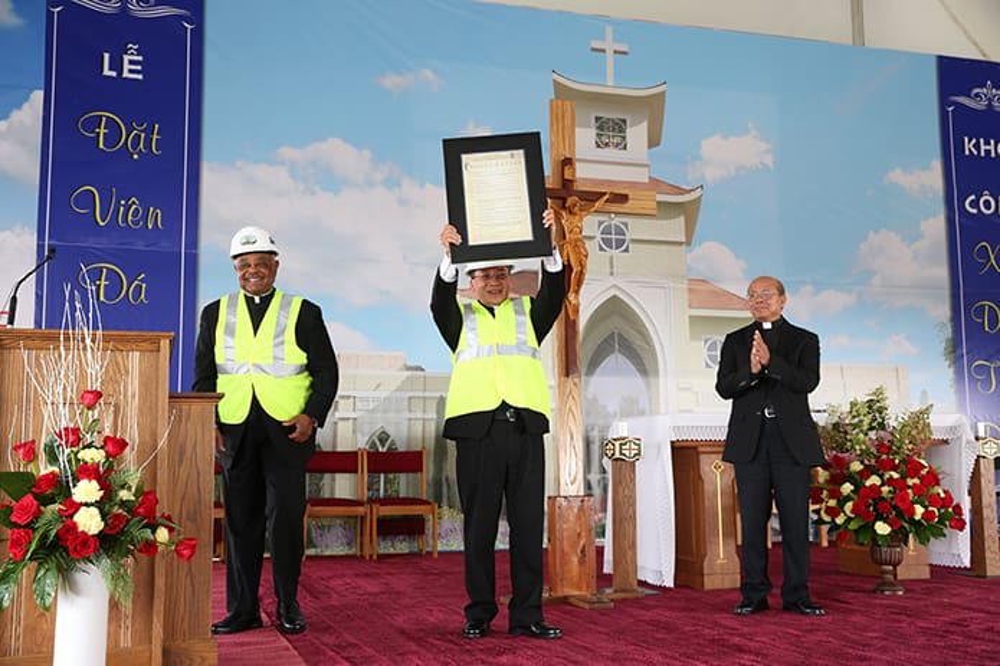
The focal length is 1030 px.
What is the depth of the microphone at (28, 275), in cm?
328.5
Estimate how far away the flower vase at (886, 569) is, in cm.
496.9
